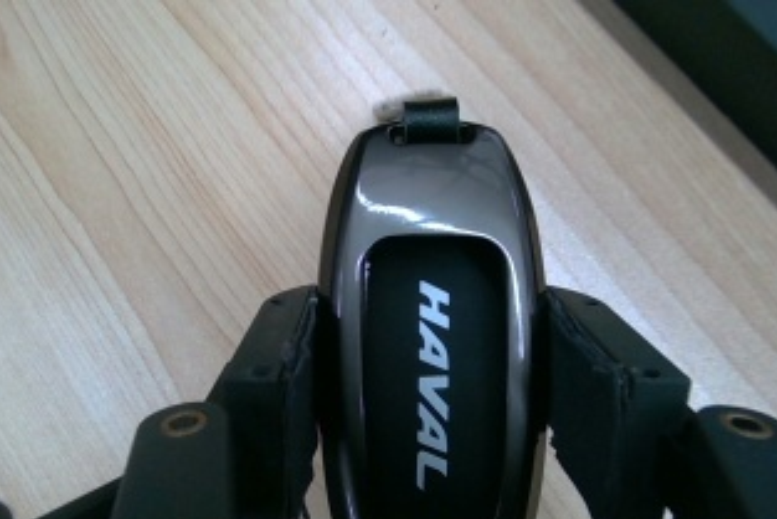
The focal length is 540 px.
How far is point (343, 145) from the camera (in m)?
0.17
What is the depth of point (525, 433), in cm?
7.9
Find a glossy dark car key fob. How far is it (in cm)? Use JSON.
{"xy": [430, 274], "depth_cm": 8.2}
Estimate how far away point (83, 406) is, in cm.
16.5
